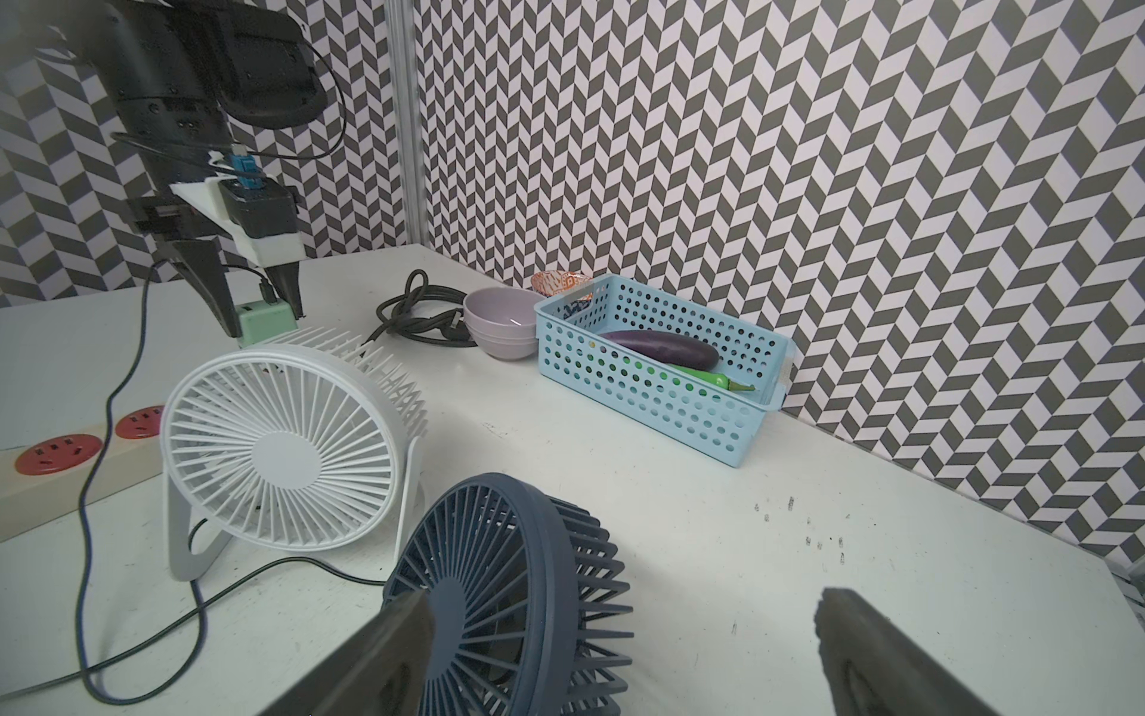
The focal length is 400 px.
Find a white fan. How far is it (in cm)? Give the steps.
Position in the image: (296, 421)
Edges: (280, 335), (304, 551)
Apparent span = √((304 - 280)² + (551 - 335)²) = 217 px
Actual span ≈ 13.1 cm
Depth = focal length × actual span / apparent span = 400 × 13.1 / 217 = 24.1 cm
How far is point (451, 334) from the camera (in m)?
0.54
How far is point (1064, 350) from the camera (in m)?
0.40
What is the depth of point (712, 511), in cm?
37.9
